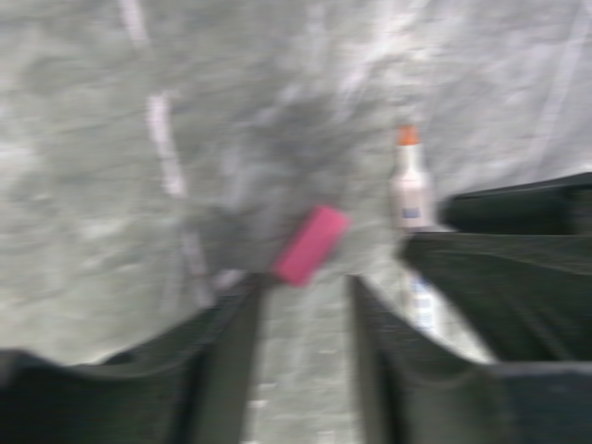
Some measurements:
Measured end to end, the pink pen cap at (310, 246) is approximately 3 cm.
